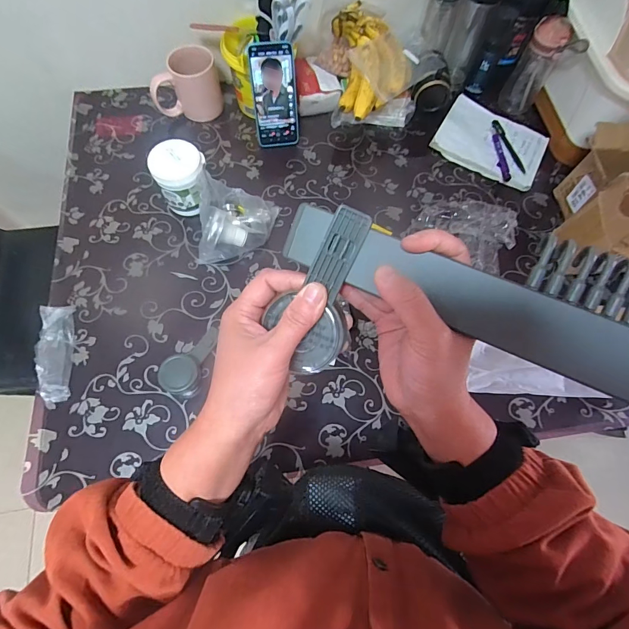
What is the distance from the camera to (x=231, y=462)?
0.253 m

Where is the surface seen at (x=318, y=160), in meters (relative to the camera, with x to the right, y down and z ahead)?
(0.007, -0.306, 0.742)

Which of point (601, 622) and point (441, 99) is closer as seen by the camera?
point (601, 622)

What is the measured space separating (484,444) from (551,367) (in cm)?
6.4

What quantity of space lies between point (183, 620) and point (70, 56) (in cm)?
123.5

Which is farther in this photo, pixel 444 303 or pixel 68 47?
pixel 68 47

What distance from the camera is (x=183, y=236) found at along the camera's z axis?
0.671 metres

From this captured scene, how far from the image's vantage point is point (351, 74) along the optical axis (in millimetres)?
730

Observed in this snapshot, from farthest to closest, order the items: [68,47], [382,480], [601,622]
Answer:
1. [68,47]
2. [382,480]
3. [601,622]

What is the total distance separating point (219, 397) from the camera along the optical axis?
246 millimetres

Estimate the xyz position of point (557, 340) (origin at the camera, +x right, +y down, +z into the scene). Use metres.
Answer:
(0.142, 0.015, 0.219)

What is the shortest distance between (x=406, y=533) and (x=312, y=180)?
1.975 ft

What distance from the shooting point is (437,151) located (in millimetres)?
754

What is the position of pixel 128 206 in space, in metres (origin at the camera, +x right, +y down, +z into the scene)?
(-0.344, -0.200, 0.691)

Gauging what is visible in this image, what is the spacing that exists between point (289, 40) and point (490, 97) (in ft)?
1.486

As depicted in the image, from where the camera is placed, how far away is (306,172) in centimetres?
73.0

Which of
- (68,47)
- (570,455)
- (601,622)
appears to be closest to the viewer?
(601,622)

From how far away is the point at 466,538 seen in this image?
25.3 centimetres

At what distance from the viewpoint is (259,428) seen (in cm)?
25.7

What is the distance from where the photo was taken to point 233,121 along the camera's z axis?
77.8 centimetres

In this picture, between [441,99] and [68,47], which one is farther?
[68,47]

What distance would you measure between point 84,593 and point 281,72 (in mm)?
747

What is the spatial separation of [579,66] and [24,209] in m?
1.374
